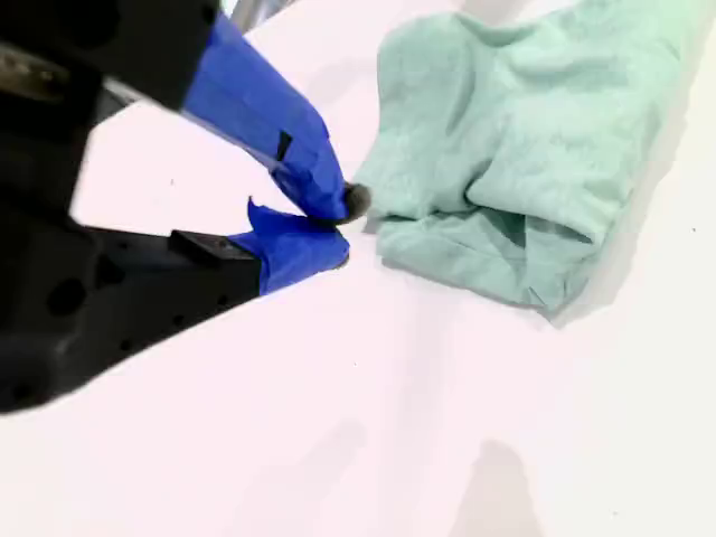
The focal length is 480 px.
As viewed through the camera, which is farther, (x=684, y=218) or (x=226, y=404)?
(x=226, y=404)

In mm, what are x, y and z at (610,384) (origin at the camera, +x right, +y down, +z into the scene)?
(79, 48, 169)

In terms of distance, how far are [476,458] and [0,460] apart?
0.320 metres

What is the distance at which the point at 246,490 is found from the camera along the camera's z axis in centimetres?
22.3

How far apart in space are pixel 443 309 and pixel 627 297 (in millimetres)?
73

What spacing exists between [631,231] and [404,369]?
11.2 centimetres

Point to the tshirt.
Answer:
(515, 168)

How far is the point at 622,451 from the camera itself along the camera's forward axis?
0.516 feet

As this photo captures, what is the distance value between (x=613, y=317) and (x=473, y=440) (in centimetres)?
7.3

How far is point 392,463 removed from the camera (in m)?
0.196

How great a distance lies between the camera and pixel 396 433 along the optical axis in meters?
0.202

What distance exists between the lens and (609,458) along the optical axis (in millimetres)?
159

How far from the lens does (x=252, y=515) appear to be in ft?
0.705

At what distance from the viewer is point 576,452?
16.4cm

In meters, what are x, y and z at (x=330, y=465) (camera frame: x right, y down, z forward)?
(-0.022, 0.098, 0.209)

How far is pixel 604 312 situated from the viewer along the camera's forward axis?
0.182 meters

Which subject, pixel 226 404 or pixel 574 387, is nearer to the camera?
pixel 574 387
